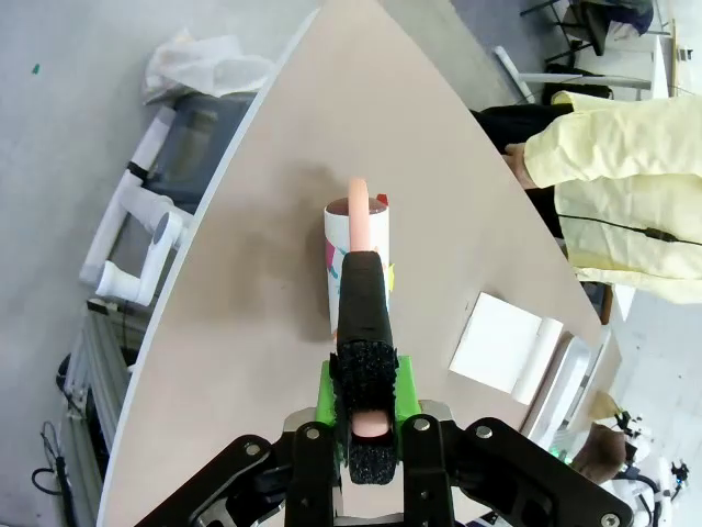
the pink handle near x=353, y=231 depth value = 207 mm
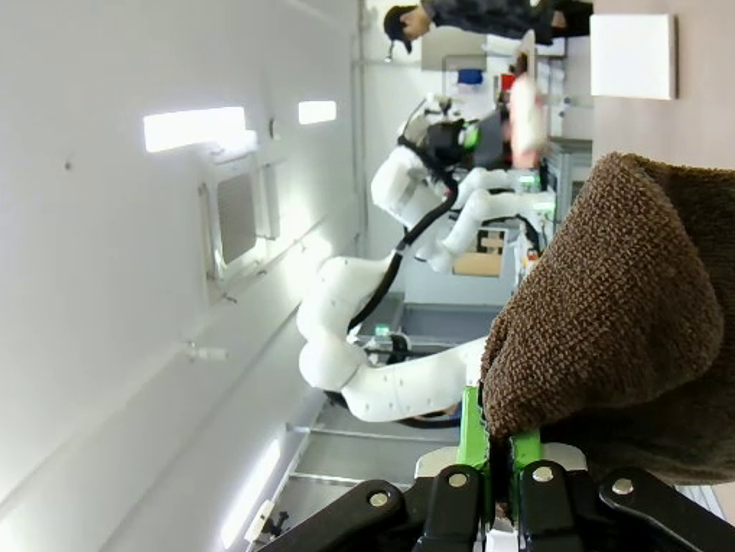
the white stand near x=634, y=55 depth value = 537 mm
